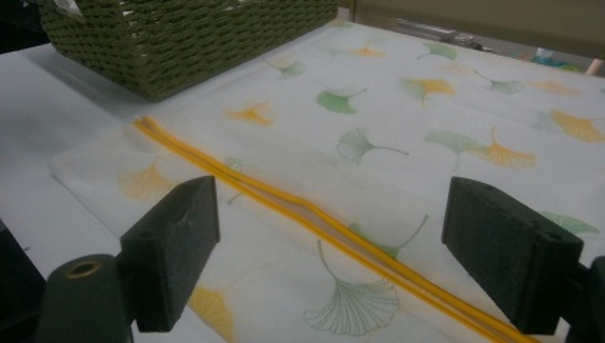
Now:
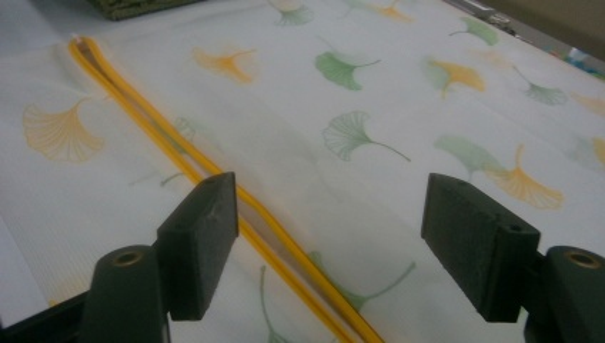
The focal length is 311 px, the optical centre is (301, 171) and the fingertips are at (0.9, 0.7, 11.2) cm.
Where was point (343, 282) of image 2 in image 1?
[377, 240]
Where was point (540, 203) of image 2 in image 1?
[518, 165]
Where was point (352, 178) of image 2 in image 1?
[367, 173]
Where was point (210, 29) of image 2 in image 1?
[230, 92]
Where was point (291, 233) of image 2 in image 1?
[332, 216]
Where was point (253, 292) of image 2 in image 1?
[316, 259]
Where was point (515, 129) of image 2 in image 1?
[486, 116]
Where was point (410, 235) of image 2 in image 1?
[420, 200]
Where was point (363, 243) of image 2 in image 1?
[386, 212]
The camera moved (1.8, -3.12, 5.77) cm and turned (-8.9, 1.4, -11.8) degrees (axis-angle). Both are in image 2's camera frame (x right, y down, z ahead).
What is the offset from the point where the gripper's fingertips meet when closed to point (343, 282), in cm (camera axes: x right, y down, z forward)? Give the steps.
Match in image 1: (377, 240)
Lens distortion: small
Without the rotation = (377, 240) rotated by (8.9, -1.4, 11.8) degrees = (357, 203)
Disparity in y = 203 - 282 = -79 px
Pixels from centre = 203 - 171 = 32 px
Depth = (focal length · move down - pixels from centre · move ahead) / disparity = (311 · (-3.12) - 32 · 5.77) / (-79) = (-970.32 - 184.64) / (-79) = -1154.96 / (-79) = 14.6 cm
Right of the camera = (x - centre x) · depth / focal length = (343 - 301) · 14.6 / 311 = 2.0 cm
Down from the camera = (y - centre y) · depth / focal length = (282 - 171) · 14.6 / 311 = 5.2 cm
Offset = (right, down, depth) - fingertips = (2.0, 5.2, 14.6) - (0.9, 0.7, 11.2) = (1.1, 4.5, 3.4) cm
Between the fingers? no
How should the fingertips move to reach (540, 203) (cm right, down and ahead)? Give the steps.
Match in image 1: (518, 165)
Lens distortion: small
Without the rotation = (518, 165) rotated by (8.9, -1.4, 11.8) degrees = (509, 161)
Disparity in y = 161 - 203 = -42 px
Pixels from centre = 161 - 171 = -10 px
Depth = (focal length · move down - pixels from centre · move ahead) / disparity = (311 · (-3.12) - (-10) · 5.77) / (-42) = (-970.32 - (-57.7)) / (-42) = -912.62 / (-42) = 21.7 cm
Right of the camera = (x - centre x) · depth / focal length = (540 - 301) · 21.7 / 311 = 16.7 cm
Down from the camera = (y - centre y) · depth / focal length = (203 - 171) · 21.7 / 311 = 2.2 cm
Offset = (right, down, depth) - fingertips = (16.7, 2.2, 21.7) - (0.9, 0.7, 11.2) = (15.8, 1.5, 10.5) cm
Between the fingers? no
